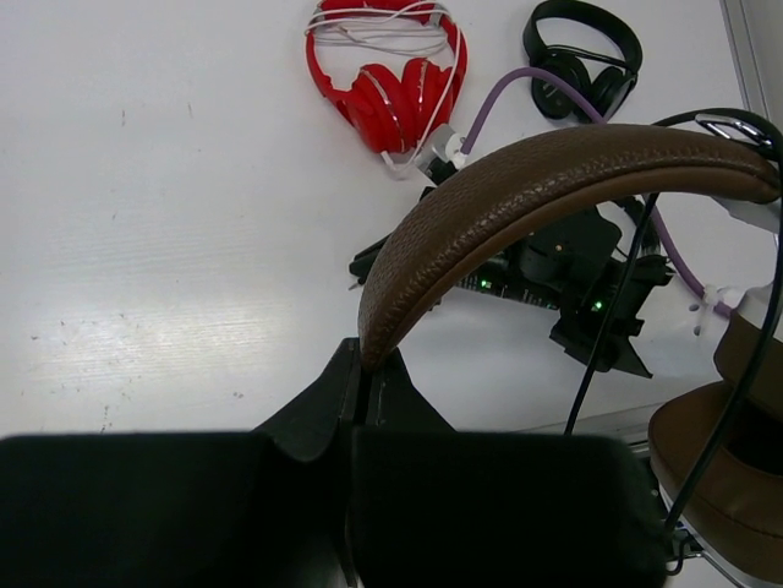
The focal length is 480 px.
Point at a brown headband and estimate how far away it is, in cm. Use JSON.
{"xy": [547, 177], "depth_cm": 10.0}
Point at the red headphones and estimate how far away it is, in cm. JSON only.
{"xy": [389, 110], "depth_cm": 46.5}
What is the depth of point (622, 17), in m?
0.637
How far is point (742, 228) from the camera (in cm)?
63.4
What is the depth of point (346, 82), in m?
0.535
